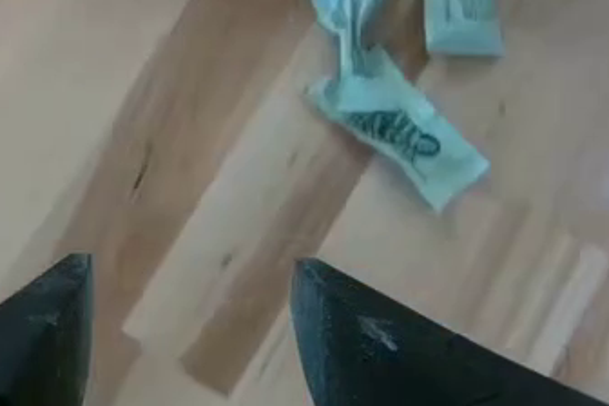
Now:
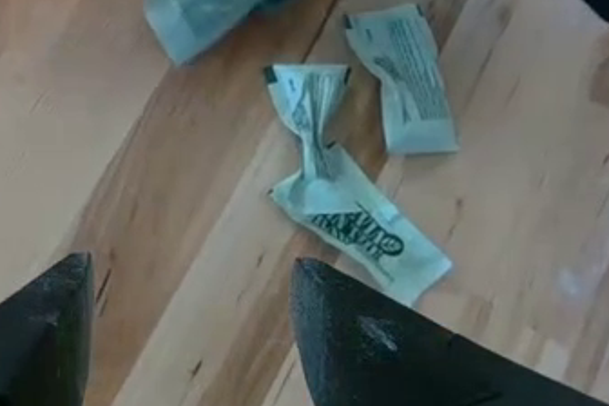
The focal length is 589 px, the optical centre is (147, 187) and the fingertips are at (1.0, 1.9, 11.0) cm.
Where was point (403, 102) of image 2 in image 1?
[447, 3]
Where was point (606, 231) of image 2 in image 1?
out of view
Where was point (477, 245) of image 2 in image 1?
[518, 148]
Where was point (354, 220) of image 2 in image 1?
[390, 120]
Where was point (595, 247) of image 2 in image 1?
out of view
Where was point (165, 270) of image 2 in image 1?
[200, 164]
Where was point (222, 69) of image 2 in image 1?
out of view
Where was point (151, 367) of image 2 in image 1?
[184, 254]
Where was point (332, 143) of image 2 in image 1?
[372, 45]
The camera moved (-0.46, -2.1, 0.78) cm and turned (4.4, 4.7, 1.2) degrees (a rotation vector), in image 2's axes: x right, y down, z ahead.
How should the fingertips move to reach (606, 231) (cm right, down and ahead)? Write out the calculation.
Same point in image 1: out of view, so can't triangulate
Depth ≈ 21.5 cm
Right of the camera ≈ 17.0 cm
Down from the camera ≈ 1.6 cm
Offset = (right, down, depth) − fingertips = (17.0, 1.6, 21.5) − (1.0, 1.9, 11.0) = (16.0, -0.3, 10.5) cm
If I closed now, would that point be between the fingertips? no
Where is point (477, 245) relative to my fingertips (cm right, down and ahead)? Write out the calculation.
Same point in image 1: (518, 148)
Lens distortion: small
Without the rotation = (518, 148) rotated by (-4.4, -4.7, -1.2) degrees = (452, 187)
Shift in y = 187 − 245 = -58 px
Pixels from centre = 187 − 187 = 0 px
Depth = (focal length × move down − pixels from centre × move ahead) ÷ shift = (589 × (-2.1) − 0 × 0.78) ÷ (-58) = (-1236.9 − 0) ÷ (-58) = -1236.9 ÷ (-58) = 21.3 cm
Right of the camera = (x − centre x) × depth ÷ focal length = (477 − 147) × 21.3 ÷ 589 = 11.9 cm
Down from the camera = (y − centre y) × depth ÷ focal length = (245 − 187) × 21.3 ÷ 589 = 2.1 cm
Offset = (right, down, depth) − fingertips = (11.9, 2.1, 21.3) − (1.0, 1.9, 11.0) = (10.9, 0.2, 10.3) cm
If I closed now, would that point be between the fingertips? no
